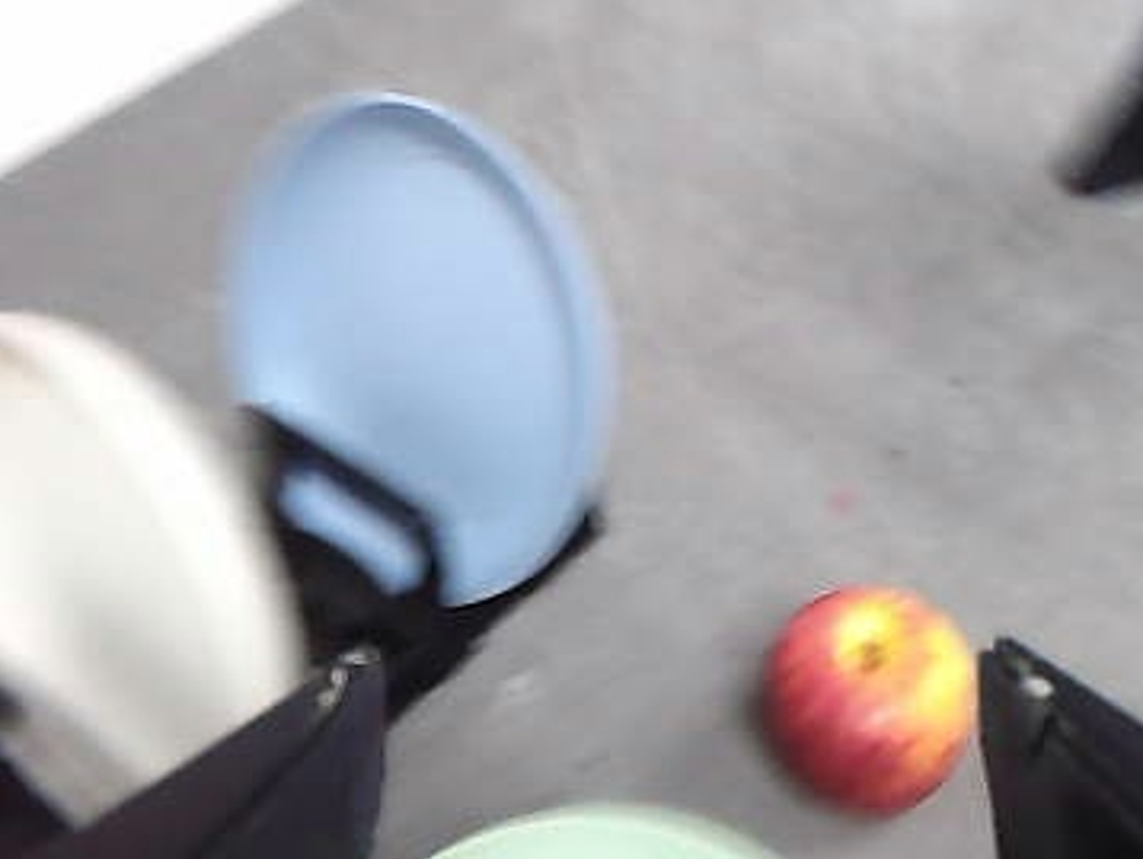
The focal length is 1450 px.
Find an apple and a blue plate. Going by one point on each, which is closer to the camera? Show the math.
Apple: pixel (870, 700), depth ≈ 48.3 cm
Blue plate: pixel (416, 320), depth ≈ 57.0 cm
Compare the depths: 48.3 < 57.0
Closer to the camera: apple
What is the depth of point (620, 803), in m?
0.530
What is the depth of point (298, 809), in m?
0.098
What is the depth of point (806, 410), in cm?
65.5
